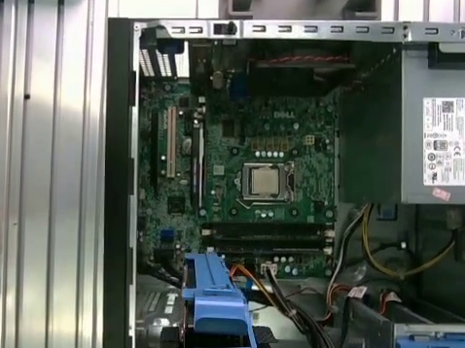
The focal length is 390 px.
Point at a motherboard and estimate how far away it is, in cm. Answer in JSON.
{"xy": [236, 172], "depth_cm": 48.2}
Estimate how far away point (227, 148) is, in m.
0.483
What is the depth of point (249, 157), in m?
0.482
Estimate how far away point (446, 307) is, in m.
0.412
